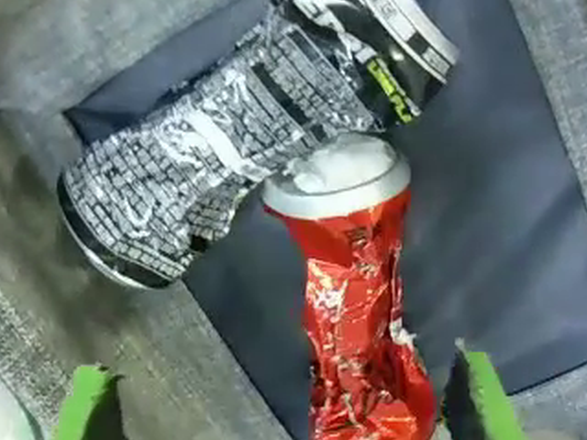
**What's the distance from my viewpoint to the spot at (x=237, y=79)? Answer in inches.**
around 7.4 in

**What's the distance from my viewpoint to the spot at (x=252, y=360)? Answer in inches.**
around 11.2 in

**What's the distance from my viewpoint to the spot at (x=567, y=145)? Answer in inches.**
around 9.0 in

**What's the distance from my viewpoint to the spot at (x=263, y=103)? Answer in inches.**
around 7.4 in

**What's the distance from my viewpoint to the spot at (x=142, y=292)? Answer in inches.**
around 10.6 in

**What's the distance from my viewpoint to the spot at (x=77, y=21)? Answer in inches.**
around 8.5 in

